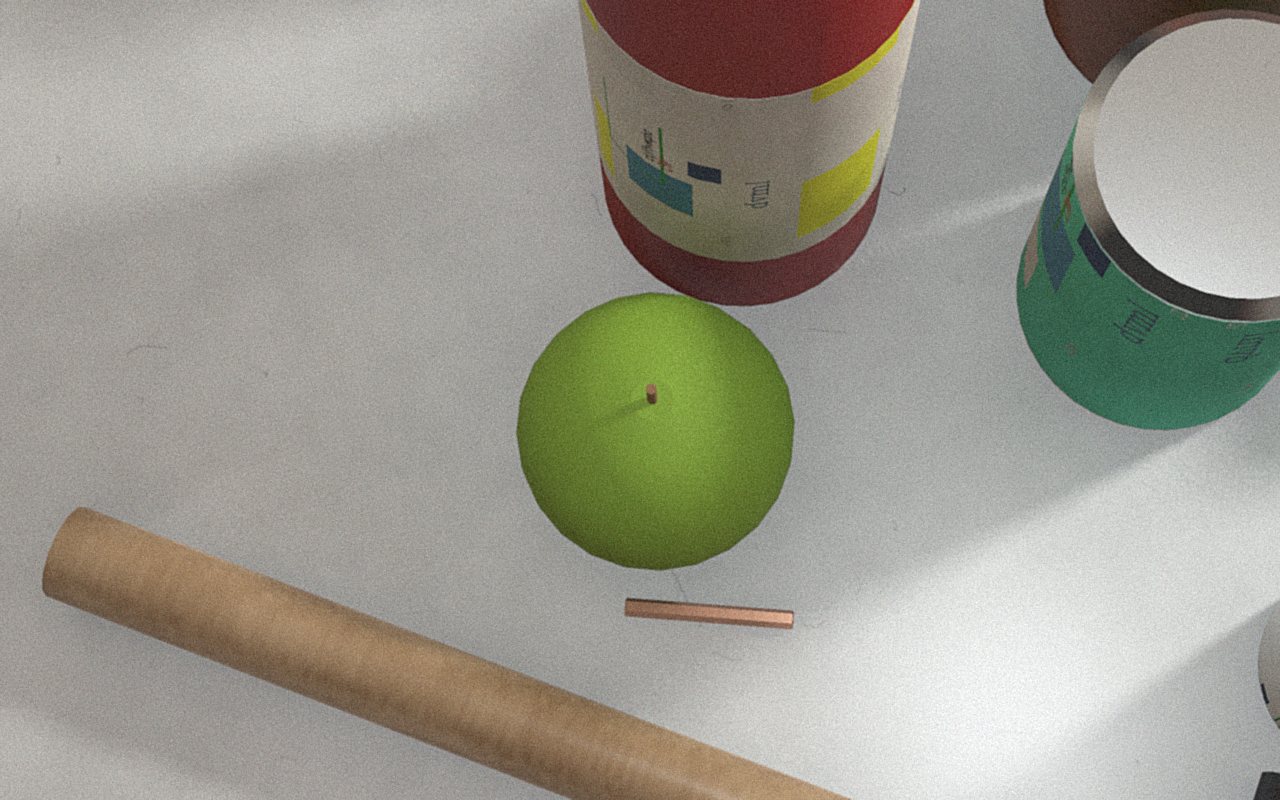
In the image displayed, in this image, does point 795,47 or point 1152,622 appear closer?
point 795,47

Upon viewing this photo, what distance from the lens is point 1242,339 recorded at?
52.8 centimetres

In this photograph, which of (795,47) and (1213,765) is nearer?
(795,47)

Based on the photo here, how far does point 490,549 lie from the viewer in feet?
2.018

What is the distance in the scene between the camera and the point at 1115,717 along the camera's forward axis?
0.599m

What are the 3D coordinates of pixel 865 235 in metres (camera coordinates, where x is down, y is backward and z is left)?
(-0.044, -0.632, -0.061)

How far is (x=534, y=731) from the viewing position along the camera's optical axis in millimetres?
577

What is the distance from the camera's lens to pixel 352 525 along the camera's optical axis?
2.027 ft

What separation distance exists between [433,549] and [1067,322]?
17.4cm

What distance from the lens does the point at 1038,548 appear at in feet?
2.003

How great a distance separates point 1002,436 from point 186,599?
0.216 m

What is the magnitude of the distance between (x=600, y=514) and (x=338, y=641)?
0.077m

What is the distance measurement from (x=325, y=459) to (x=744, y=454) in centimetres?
12.4

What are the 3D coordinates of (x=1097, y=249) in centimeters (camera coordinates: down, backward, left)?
(-3.4, -52.3, -10.2)

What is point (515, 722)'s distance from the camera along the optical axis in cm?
57.8

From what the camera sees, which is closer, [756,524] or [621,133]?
[621,133]

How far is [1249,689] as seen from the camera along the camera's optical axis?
60.0 centimetres
